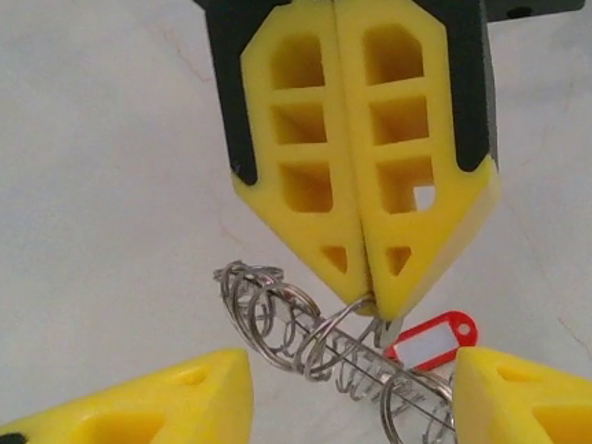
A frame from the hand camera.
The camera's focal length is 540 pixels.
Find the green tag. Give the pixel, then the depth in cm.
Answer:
This photo doesn't show any green tag.
